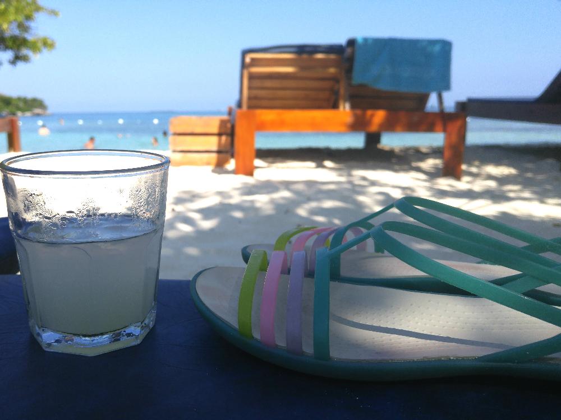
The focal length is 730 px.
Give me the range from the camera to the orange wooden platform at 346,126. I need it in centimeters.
It's 417.0 centimeters away.
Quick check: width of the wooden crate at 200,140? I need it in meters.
It measures about 0.381 meters.
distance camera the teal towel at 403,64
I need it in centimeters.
Approximately 453.0 centimeters.
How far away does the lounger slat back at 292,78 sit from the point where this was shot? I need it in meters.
It's roughly 4.809 meters from the lens.
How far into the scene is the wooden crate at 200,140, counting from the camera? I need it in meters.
That's 4.520 meters.
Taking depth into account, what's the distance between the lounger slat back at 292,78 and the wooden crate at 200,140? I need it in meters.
The distance is about 0.777 meters.
